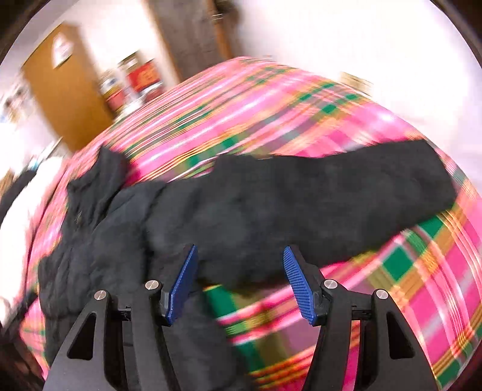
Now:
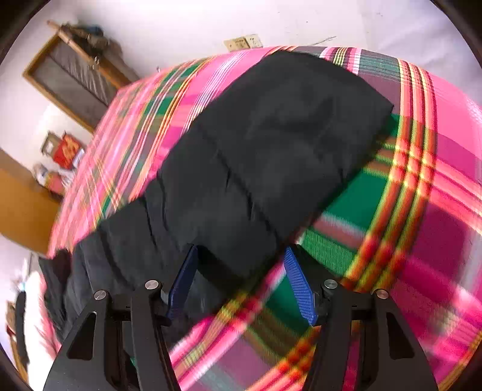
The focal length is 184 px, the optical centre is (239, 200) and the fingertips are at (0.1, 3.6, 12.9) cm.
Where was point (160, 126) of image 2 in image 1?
[321, 120]
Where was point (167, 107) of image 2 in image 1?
[330, 111]
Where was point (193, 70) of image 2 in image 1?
[354, 98]
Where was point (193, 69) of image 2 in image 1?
[354, 98]
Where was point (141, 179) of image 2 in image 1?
[293, 148]
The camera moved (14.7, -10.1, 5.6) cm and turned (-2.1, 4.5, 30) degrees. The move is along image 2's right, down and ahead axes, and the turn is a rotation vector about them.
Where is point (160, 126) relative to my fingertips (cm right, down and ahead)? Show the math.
Match in image 1: (321, 120)
Lens distortion: too large to triangulate
Estimated depth: about 21.8 cm
Right of the camera: about -10.6 cm
Down from the camera: about -10.1 cm
Offset = (right, down, depth) - fingertips = (-10.6, -10.1, 21.8) - (0.1, 3.6, 12.9) = (-10.7, -13.7, 8.9) cm
Between the fingers? no
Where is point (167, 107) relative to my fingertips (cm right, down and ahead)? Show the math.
Match in image 1: (330, 111)
Lens distortion: too large to triangulate
Estimated depth: about 21.8 cm
Right of the camera: about -9.9 cm
Down from the camera: about -12.9 cm
Offset = (right, down, depth) - fingertips = (-9.9, -12.9, 21.8) - (0.1, 3.6, 12.9) = (-10.0, -16.5, 8.9) cm
Between the fingers? no
